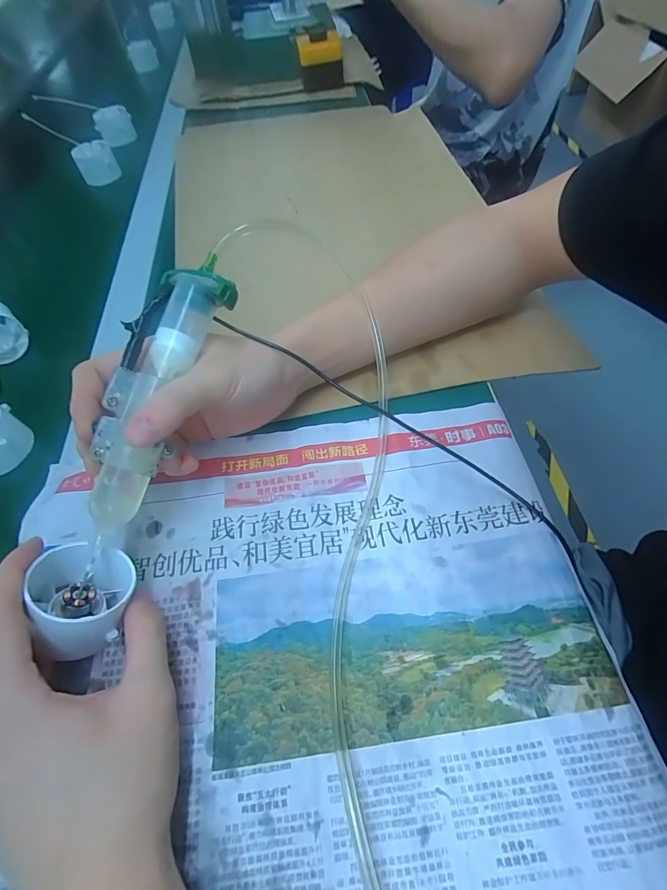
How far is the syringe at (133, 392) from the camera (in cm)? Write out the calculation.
Endpoints: (214, 254), (92, 520)
Physical size: about 17.2 cm
Apparent size = sqrt((214 - 92)^2 + (520 - 254)^2) = 293 px
Focal length: about 410 px
Distance = focal length * physical size / apparent size = 410 * 17.2 / 293 = 24.1 cm
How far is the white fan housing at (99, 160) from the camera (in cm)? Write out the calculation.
Endpoints: (85, 142), (106, 185)
Physical size: about 6.9 cm
Apparent size = sqrt((106 - 85)^2 + (185 - 142)^2) = 48 px
Distance = focal length * physical size / apparent size = 410 * 6.9 / 48 = 58.9 cm
